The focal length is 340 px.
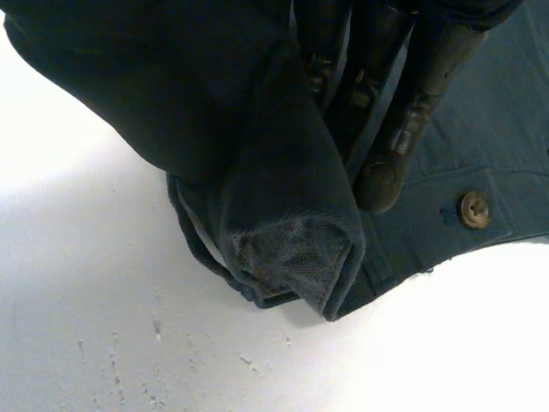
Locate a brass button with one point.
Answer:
(473, 209)

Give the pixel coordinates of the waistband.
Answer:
[292, 223]

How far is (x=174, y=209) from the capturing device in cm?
12.1
